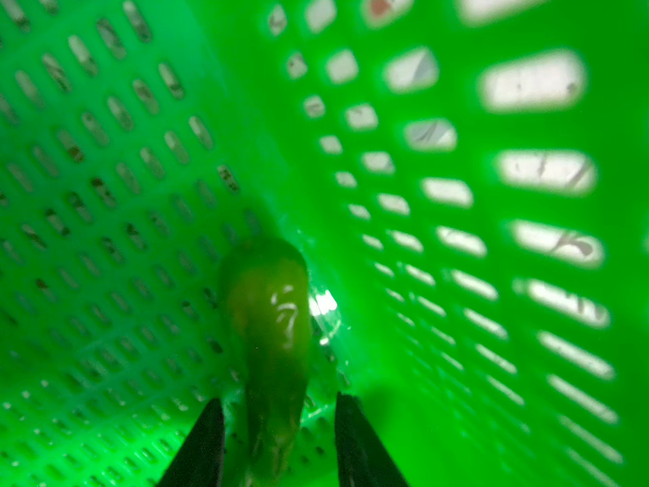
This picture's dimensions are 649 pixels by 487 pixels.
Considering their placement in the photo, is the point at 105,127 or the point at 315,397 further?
the point at 315,397

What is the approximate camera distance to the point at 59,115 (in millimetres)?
60

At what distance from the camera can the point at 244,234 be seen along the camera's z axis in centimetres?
7.7

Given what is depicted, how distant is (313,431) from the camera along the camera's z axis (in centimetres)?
10.3

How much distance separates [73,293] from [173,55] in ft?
0.20

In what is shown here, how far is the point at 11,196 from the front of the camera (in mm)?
62

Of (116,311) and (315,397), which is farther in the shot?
(315,397)

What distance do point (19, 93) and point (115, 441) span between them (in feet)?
0.31

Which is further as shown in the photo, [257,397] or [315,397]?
[315,397]

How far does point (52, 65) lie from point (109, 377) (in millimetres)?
76

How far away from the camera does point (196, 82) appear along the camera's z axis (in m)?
0.07

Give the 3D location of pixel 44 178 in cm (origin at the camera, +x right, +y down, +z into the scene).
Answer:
(-6.5, -1.4, 6.2)

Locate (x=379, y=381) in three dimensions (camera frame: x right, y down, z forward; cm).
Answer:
(1.6, 4.0, 10.2)

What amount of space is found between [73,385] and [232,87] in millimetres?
89

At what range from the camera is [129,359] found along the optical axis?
3.23 inches

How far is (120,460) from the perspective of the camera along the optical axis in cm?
9.2

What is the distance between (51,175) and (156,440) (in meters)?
0.08

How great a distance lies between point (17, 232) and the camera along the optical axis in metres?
0.06

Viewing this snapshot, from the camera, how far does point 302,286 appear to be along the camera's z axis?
7.3 cm

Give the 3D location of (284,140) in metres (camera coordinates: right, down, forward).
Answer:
(-0.010, -0.023, 0.072)

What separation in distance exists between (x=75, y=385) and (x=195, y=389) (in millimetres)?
34
